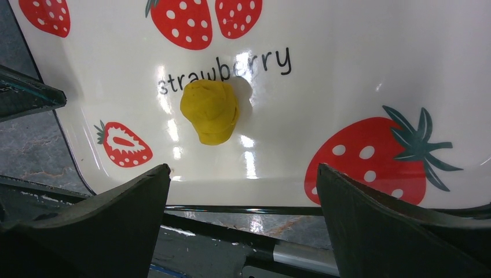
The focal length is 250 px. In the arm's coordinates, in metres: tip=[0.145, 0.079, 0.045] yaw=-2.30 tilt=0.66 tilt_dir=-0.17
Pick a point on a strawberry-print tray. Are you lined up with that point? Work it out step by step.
Strawberry-print tray: at (355, 75)
Going straight down, the gripper lands at: (263, 147)
Offset right in the image ≈ 0.056 m
Offset up in the image ≈ 0.053 m
Image right, in the arm's axes = (cos(yaw), sin(yaw)) = (cos(-2.30), sin(-2.30)) = (-0.666, -0.746)
Image up, in the arm's axes = (-sin(yaw), cos(yaw)) = (0.746, -0.666)
Move = offset right * image right + offset up * image up = 0.056 * (-0.666, -0.746) + 0.053 * (0.746, -0.666) = (0.002, -0.077) m
Target = tip + move = (0.145, 0.079) + (0.002, -0.077) = (0.147, 0.002) m
Distance to move = sqrt(0.002^2 + (-0.077)^2) = 0.077 m
Lined up (within 0.02 m)? 0.077 >= 0.02, so no
